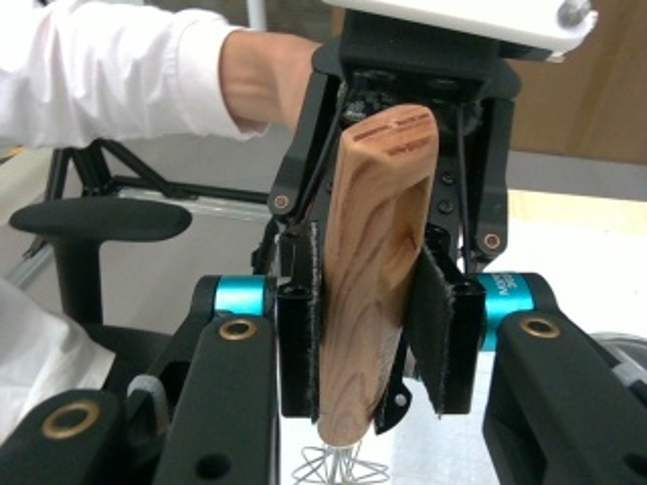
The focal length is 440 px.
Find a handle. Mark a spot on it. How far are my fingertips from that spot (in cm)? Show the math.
Where the fingertips would meet: at (350, 267), depth ≈ 11.2 cm
Handle: at (377, 231), depth ≈ 8.2 cm
Ahead = object depth - fingertip depth = 8.2 - 11.2 = -3.0 cm
Right of the fingertips ≈ 0.3 cm
Down from the fingertips ≈ -0.8 cm
Distance = √(ahead² + right² + down²) = √((-3.0)² + 0.3² + (-0.8)²) = 3.1 cm
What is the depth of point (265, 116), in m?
0.306
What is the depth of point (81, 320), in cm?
62.9
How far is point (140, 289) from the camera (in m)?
1.307
